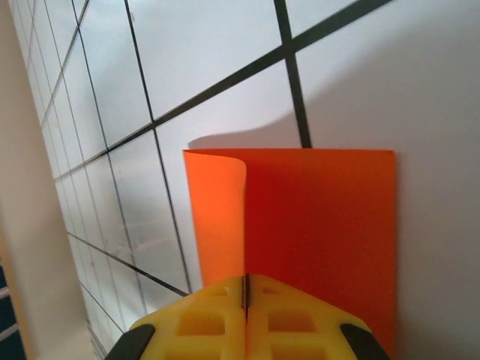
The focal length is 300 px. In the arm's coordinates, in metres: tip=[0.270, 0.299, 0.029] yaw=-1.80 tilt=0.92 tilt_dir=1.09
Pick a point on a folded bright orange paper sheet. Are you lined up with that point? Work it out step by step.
Folded bright orange paper sheet: at (315, 225)
Going straight down, the gripper lands at: (274, 278)
Error right in the image ≈ 0.015 m
Error up in the image ≈ 0.024 m
Image right, in the arm's axes = (cos(yaw), sin(yaw)) = (cos(-1.80), sin(-1.80)) = (-0.227, -0.974)
Image up, in the arm's axes = (-sin(yaw), cos(yaw)) = (0.974, -0.227)
Move = error right × image right + error up × image up = 0.015 × (-0.227, -0.974) + 0.024 × (0.974, -0.227) = (0.020, -0.020) m
Target = tip + move = (0.270, 0.299) + (0.020, -0.020) = (0.290, 0.279) m
Length of the move = √(0.020² + (-0.020)²) = 0.028 m
Lined up (within 0.02 m)? 0.028 ≥ 0.02, so no
